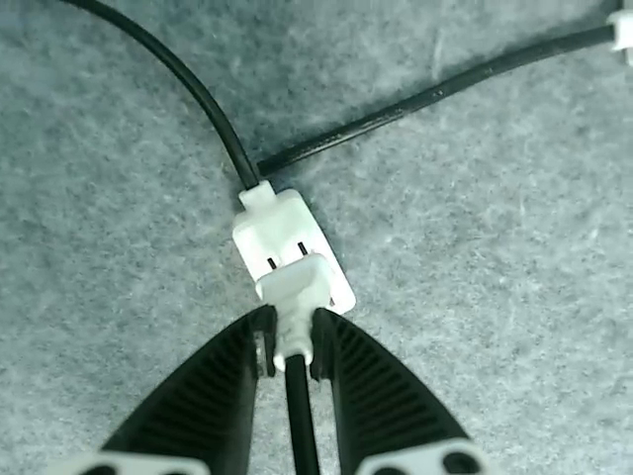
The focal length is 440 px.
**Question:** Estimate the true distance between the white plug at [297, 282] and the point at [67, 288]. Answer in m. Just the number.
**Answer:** 0.103

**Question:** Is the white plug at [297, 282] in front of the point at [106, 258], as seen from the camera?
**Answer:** Yep

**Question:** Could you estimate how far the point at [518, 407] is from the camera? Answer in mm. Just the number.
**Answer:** 204

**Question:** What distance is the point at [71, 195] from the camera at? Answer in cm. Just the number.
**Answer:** 16.6

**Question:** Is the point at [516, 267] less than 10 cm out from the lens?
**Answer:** Nope

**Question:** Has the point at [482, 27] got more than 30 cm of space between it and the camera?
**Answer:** Nope

